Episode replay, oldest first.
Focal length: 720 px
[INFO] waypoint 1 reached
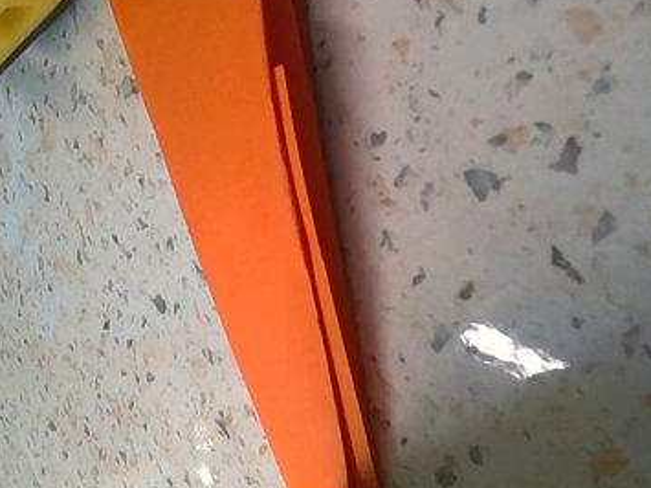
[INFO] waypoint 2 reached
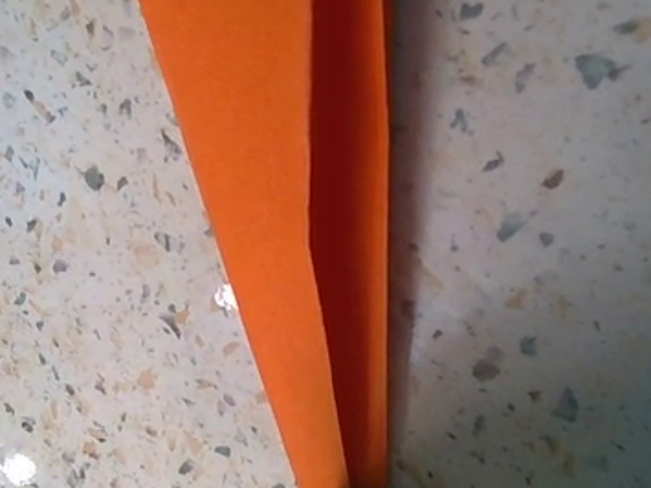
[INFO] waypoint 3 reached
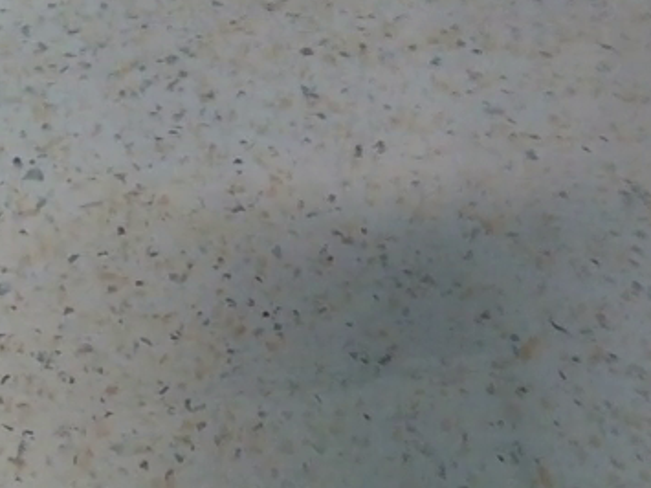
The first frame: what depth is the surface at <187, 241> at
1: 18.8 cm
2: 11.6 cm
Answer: 2: 11.6 cm
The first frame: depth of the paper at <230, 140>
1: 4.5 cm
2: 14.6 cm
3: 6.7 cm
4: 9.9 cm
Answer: 4: 9.9 cm
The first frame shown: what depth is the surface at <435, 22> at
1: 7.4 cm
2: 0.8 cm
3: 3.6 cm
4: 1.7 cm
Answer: 1: 7.4 cm
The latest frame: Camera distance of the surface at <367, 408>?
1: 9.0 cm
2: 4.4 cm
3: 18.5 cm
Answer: 3: 18.5 cm
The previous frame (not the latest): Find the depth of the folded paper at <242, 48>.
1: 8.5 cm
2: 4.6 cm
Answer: 1: 8.5 cm
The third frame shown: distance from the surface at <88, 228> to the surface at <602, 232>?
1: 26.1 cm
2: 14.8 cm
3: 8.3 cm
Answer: 2: 14.8 cm
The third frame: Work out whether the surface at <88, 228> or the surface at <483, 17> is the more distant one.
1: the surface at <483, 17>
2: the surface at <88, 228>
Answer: 1: the surface at <483, 17>
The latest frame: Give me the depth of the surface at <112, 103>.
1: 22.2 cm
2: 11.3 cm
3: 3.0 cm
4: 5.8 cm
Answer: 1: 22.2 cm
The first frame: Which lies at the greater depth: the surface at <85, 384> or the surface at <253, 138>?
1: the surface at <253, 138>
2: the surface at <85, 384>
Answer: 2: the surface at <85, 384>
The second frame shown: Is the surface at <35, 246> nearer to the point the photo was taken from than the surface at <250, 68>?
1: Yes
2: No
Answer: 2: No
